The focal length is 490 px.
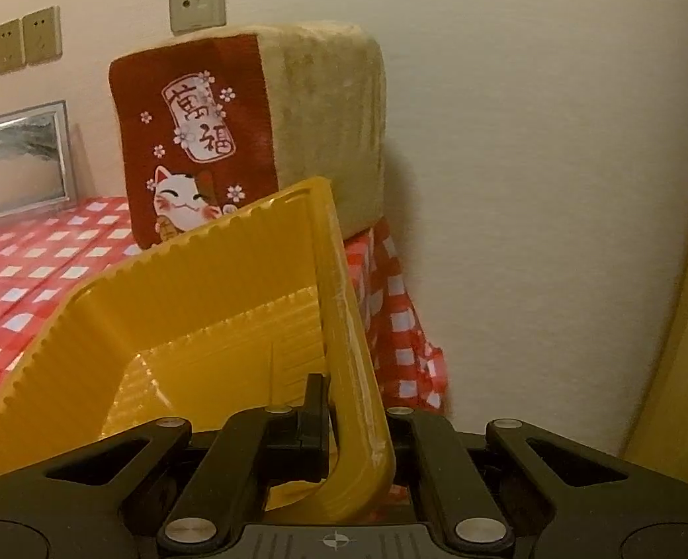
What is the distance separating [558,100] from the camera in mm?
572

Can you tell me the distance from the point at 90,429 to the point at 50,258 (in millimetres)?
366

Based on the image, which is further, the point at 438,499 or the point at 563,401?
the point at 563,401

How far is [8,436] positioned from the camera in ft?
0.586

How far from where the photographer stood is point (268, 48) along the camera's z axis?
1.089 ft

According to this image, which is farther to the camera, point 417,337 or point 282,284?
point 417,337

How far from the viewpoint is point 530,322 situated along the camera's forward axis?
2.338 feet

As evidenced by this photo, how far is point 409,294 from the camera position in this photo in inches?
28.44

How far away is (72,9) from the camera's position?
0.595 metres

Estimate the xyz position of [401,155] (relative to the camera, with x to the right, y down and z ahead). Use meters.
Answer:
(0.077, -0.164, 0.637)

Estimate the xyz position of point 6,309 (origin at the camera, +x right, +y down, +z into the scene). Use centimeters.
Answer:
(-33.4, 3.2, 40.8)

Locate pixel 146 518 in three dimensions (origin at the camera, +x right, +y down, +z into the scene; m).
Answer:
(-0.030, 0.037, 0.066)

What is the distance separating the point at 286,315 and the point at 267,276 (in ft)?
0.111

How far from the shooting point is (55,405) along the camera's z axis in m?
0.218

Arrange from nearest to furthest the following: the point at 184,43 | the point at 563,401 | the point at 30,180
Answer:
the point at 184,43 → the point at 30,180 → the point at 563,401

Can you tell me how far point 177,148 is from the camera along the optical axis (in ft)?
1.412

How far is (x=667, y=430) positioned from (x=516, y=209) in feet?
1.344

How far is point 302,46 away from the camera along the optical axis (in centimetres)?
35.8

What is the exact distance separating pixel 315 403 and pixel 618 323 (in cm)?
72.8

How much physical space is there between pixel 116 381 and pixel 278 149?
7.98 inches

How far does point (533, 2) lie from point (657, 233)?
0.374m

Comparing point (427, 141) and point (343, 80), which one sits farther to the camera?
point (427, 141)

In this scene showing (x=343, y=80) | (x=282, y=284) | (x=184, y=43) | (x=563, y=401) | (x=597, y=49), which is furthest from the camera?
(x=563, y=401)
